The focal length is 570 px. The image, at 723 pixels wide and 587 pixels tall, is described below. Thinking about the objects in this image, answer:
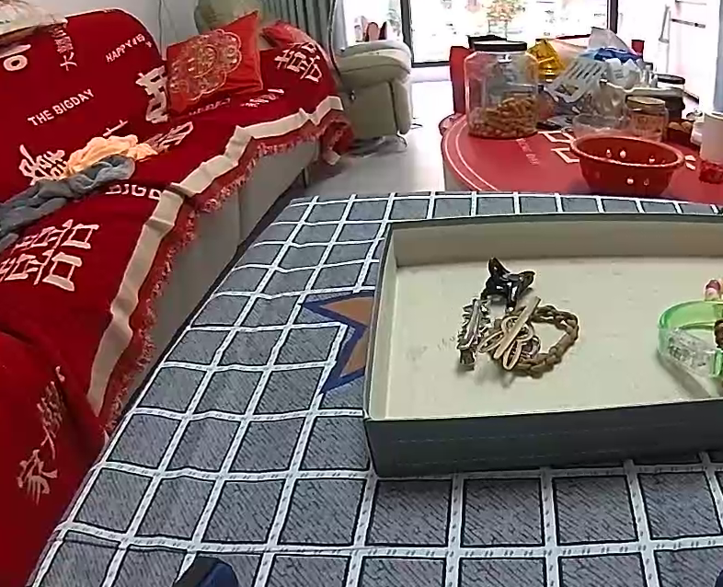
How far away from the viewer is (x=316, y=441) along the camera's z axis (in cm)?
27.5

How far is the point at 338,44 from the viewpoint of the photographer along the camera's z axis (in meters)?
3.189

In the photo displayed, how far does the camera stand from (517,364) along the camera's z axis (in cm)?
28.8

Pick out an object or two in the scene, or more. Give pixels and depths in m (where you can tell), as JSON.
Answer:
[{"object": "braided brown bracelet", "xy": [545, 340]}, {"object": "red sofa", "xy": [16, 345], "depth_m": 0.741}, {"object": "shallow grey tray", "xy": [633, 429], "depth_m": 0.218}, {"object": "green bangle", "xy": [721, 343]}]

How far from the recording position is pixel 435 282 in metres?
0.388

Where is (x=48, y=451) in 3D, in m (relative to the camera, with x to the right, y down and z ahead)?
(-0.471, 0.202, 0.724)

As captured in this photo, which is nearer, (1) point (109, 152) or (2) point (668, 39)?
(1) point (109, 152)

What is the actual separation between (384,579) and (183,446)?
14.2 cm

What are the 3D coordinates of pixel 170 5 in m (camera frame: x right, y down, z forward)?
(-1.076, -1.563, 2.669)

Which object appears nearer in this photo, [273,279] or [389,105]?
[273,279]

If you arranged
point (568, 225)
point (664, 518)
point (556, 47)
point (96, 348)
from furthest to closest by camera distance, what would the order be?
point (556, 47), point (96, 348), point (568, 225), point (664, 518)

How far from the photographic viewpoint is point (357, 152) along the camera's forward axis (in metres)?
2.675

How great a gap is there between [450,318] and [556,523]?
161 millimetres

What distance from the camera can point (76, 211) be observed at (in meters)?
1.053

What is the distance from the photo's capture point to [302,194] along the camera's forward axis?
7.613 feet

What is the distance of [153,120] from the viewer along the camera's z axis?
1920 mm

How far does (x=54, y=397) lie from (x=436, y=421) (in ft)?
2.419

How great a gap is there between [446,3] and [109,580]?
4770 mm
